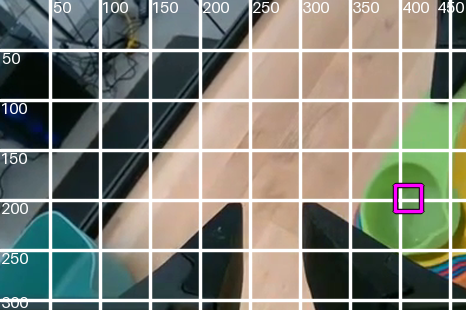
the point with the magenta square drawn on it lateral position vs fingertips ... 0.110 meters to the right.
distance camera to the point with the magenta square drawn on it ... 0.264 meters.
